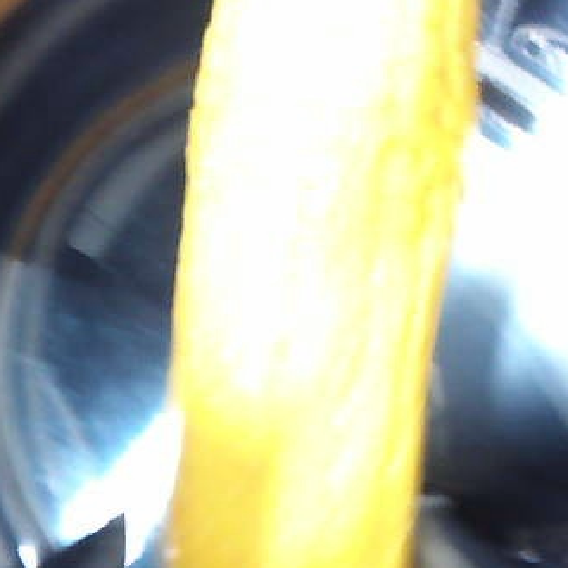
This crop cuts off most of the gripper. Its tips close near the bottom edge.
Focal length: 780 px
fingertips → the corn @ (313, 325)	4 centimeters
